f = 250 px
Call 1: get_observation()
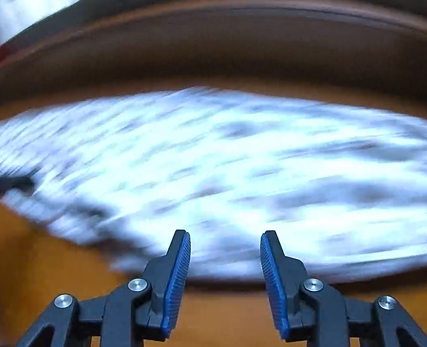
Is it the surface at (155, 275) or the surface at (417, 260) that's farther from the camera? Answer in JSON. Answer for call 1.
{"estimate": "surface at (417, 260)"}
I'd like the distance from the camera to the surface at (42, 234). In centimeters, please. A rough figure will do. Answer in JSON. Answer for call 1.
{"estimate_cm": 24}
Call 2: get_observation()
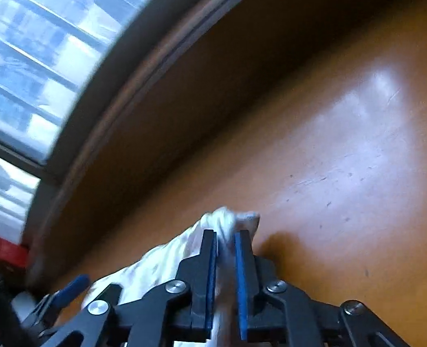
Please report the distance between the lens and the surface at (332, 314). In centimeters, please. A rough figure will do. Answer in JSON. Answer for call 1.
{"estimate_cm": 6}
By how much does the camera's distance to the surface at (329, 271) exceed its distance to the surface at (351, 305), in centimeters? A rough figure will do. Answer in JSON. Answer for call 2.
{"estimate_cm": 6}
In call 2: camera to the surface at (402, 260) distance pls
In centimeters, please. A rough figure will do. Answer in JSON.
{"estimate_cm": 10}
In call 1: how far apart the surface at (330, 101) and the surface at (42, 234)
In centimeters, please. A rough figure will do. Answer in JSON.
{"estimate_cm": 40}
